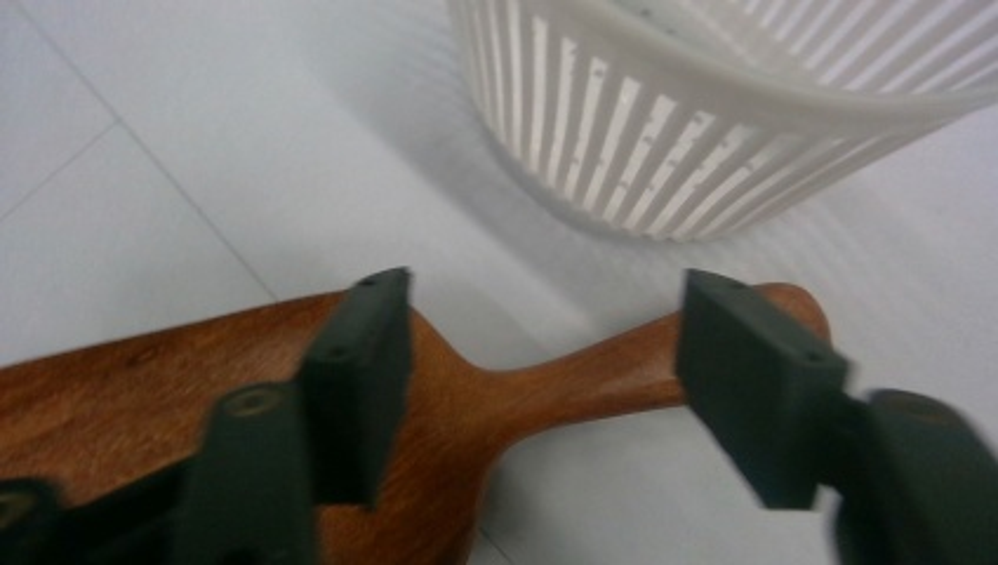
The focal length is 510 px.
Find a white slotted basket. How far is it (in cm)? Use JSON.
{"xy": [683, 111], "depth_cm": 8.8}
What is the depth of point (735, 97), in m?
0.080
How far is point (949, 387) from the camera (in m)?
0.155
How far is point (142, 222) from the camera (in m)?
0.181
